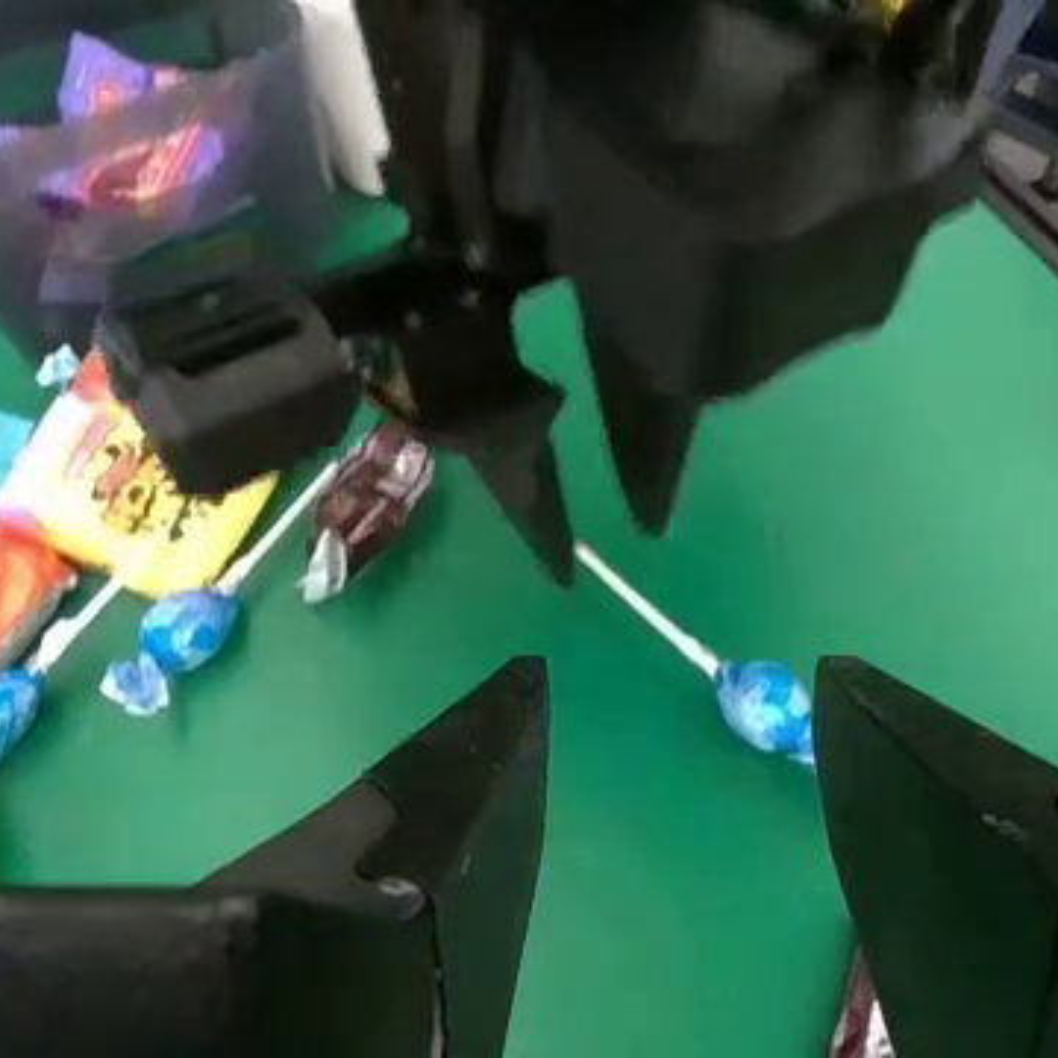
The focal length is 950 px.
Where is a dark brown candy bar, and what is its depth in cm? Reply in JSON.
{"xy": [386, 471], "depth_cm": 27.1}
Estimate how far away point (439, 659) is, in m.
0.25
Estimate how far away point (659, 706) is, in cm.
24.3
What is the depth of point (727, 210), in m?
0.12
